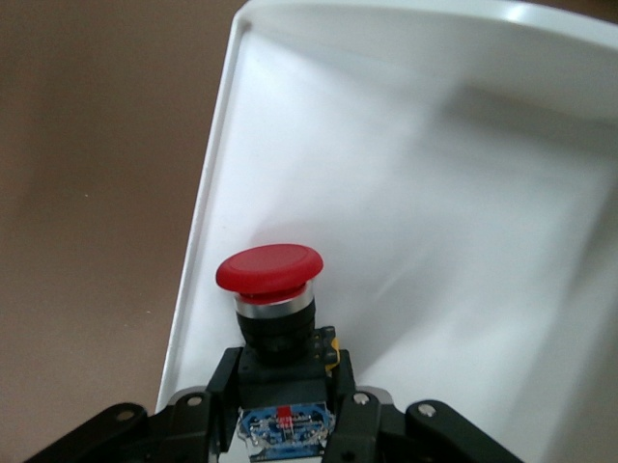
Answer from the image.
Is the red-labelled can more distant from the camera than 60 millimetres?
No red-labelled can in view.
How far away does the surface at (328,231) sit from the point where this was shot?
~156 millimetres.
Tell me if the red cap is beyond 98 millimetres from the camera.
Yes.
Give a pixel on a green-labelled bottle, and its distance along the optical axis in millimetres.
Green-labelled bottle not visible.
Is there a white tray in this image?
Yes.
